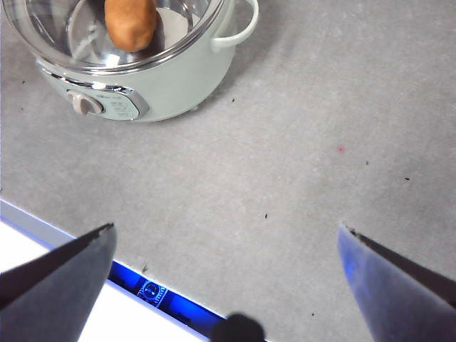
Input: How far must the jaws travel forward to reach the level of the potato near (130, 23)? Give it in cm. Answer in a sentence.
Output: Looking down the gripper's axis, the fingertips are behind the potato near (130, 23) by 28.1 centimetres.
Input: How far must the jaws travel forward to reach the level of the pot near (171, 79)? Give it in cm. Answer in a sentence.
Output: Looking down the gripper's axis, the fingertips are behind the pot near (171, 79) by 24.0 centimetres.
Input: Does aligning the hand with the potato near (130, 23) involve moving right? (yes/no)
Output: no
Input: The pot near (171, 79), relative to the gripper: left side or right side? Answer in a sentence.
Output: To grasp the pot near (171, 79), the jaws have to slide left.
